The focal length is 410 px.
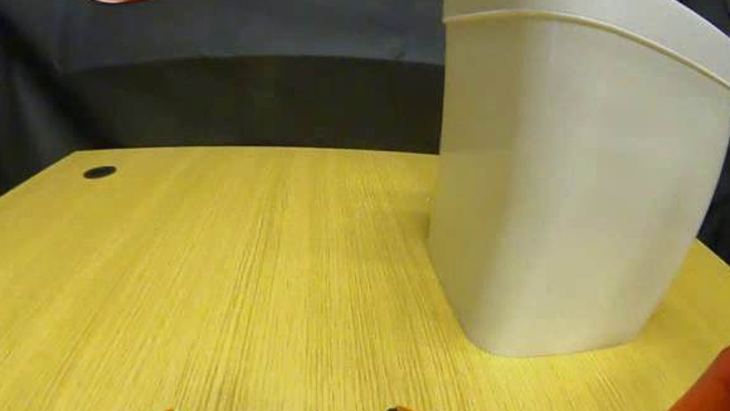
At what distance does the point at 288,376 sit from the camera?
8.17 inches

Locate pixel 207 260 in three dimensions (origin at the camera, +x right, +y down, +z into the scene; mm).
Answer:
(-128, 49, 307)

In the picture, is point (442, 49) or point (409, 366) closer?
point (409, 366)

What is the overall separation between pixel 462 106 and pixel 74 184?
482 mm

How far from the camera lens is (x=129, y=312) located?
0.234 metres

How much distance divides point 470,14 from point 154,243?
12.85 inches

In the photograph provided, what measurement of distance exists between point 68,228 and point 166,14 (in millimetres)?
474

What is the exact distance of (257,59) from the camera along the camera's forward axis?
592 millimetres

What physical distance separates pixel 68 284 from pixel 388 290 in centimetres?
25.7

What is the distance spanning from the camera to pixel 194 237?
0.340m

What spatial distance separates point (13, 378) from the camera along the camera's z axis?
15.3cm

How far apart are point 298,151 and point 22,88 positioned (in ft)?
1.942

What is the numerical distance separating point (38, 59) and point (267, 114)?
1.611 ft

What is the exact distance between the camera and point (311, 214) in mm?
408

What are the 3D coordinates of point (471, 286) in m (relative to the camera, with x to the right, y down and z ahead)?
(0.072, 0.058, 0.256)

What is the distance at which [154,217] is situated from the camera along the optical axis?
36.8cm

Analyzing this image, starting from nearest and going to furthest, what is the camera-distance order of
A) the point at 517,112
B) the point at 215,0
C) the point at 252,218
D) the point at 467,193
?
the point at 517,112 → the point at 467,193 → the point at 252,218 → the point at 215,0

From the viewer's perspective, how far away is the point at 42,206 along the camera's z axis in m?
0.370

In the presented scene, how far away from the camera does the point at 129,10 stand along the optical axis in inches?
21.83

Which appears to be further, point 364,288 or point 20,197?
point 20,197

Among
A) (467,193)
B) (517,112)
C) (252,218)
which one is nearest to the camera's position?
(517,112)

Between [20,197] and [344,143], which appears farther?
[344,143]

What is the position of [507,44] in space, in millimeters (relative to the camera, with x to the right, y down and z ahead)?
(80, -99, 192)
